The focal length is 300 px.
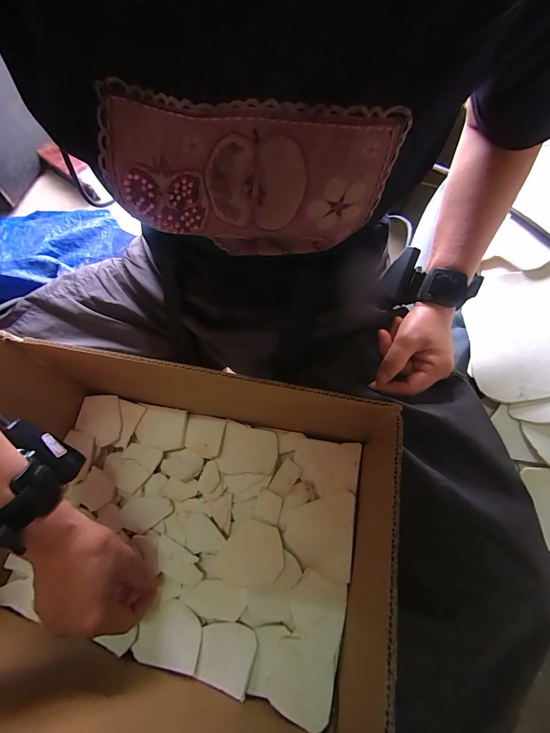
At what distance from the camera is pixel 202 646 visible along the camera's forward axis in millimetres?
288

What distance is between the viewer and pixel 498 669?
0.244m

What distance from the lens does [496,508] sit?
0.250 meters

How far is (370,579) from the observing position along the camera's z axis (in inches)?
10.03

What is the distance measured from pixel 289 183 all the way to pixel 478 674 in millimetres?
405

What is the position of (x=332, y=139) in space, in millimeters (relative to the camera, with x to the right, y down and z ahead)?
(31, -123, 162)

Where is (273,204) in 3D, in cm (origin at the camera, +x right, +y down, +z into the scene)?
(-0.1, -10.2, 18.7)

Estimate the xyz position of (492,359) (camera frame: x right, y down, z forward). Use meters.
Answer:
(0.244, -0.008, 0.335)

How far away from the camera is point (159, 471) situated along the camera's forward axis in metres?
0.353

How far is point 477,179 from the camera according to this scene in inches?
11.28

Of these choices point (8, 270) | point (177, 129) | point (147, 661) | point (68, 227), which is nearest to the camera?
point (177, 129)

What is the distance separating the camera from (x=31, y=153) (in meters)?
1.012

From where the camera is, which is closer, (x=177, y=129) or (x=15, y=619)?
(x=177, y=129)

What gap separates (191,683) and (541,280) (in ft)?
1.800

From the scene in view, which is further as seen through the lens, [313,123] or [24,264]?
[24,264]

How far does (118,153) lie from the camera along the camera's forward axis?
6.90 inches

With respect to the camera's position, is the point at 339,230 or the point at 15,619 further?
the point at 15,619

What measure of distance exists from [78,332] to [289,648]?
0.390 meters

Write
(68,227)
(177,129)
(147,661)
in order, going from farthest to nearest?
(68,227) > (147,661) > (177,129)

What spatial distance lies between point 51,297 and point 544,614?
0.554m

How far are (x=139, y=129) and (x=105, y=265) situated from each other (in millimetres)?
263

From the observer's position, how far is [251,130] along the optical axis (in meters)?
0.167

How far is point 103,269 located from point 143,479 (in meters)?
0.264
